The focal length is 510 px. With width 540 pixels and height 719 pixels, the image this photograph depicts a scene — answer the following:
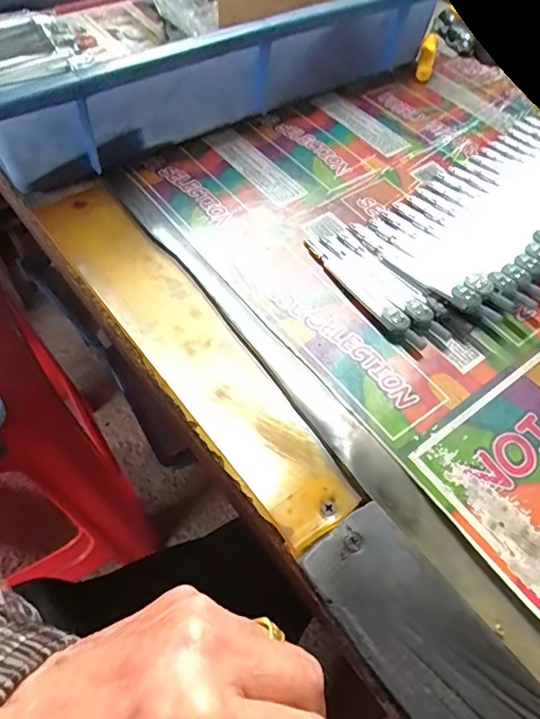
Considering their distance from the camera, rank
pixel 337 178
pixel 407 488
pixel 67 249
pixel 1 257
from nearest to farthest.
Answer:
pixel 407 488
pixel 67 249
pixel 337 178
pixel 1 257

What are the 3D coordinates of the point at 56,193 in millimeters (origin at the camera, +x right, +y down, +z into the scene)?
(-153, -119, 367)

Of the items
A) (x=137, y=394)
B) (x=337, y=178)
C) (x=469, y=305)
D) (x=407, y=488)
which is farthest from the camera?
(x=137, y=394)

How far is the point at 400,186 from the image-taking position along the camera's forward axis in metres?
0.40

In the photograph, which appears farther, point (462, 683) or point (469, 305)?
point (469, 305)

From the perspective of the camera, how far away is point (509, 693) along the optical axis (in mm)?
208

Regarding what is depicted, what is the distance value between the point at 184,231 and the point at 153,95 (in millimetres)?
96

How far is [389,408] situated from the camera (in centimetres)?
28.5

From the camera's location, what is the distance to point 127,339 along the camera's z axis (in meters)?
0.31

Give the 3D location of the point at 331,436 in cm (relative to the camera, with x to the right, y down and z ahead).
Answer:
(3.2, 4.0, 27.0)

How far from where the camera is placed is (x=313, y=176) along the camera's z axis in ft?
1.30

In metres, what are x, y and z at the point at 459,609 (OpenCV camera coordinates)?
(0.082, 0.109, 0.223)

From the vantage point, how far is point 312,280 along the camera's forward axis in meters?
0.34

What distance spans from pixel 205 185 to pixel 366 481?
24.6 cm

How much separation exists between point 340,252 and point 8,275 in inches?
35.72

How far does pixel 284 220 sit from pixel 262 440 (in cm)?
17.1

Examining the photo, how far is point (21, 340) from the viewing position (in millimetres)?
586

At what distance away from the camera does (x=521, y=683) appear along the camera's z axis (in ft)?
0.69

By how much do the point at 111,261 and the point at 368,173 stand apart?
0.21 m

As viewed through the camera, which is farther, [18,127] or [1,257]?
[1,257]

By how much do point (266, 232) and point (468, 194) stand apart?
15.9cm

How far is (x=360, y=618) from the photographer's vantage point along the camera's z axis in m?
0.22

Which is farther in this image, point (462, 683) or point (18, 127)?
point (18, 127)
